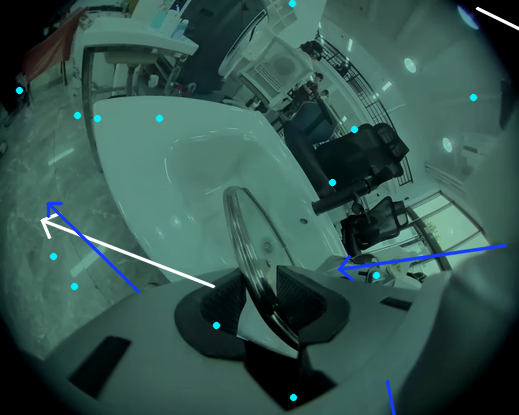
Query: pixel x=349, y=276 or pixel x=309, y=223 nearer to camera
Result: pixel x=349, y=276
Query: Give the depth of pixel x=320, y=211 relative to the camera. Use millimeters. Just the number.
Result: 325
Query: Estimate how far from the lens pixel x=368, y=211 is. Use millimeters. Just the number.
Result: 1107
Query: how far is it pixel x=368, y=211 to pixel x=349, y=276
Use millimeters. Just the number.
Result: 1442
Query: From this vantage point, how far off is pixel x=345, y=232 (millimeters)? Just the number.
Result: 982
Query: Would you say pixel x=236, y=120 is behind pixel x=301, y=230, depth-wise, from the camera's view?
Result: No.
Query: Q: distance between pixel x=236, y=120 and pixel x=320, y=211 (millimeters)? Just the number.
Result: 318
